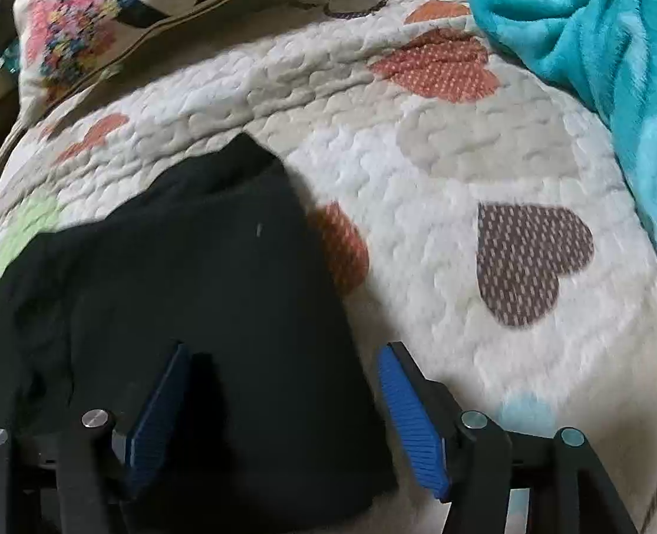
is point (501, 446) nearer to camera compared to point (507, 74)
Yep
What depth does the camera see point (289, 330) at?
About 127 millimetres
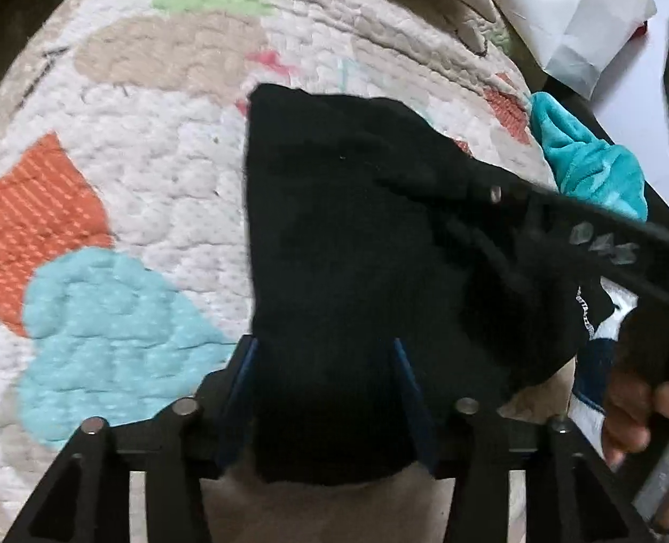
is point (605, 180) nearer to camera compared to point (128, 318)
Nope
What depth does the camera see point (574, 80) at?
About 426 millimetres
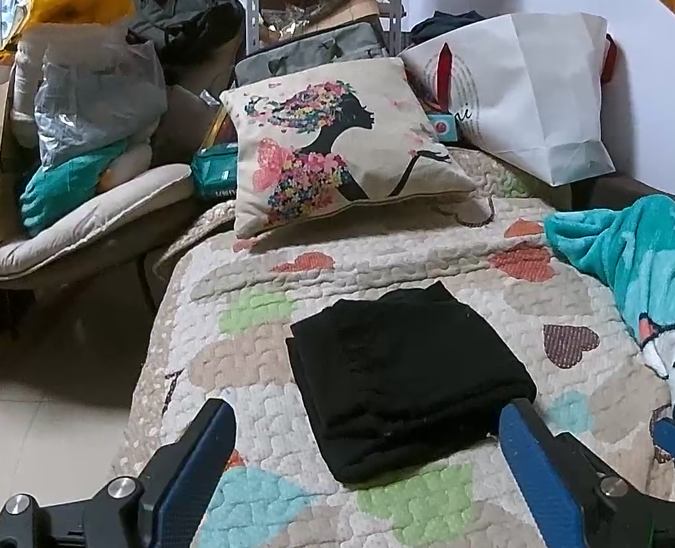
is point (176, 343) nearer to camera compared to point (496, 155)
Yep
What depth does the camera see point (130, 396) at?
About 840 millimetres
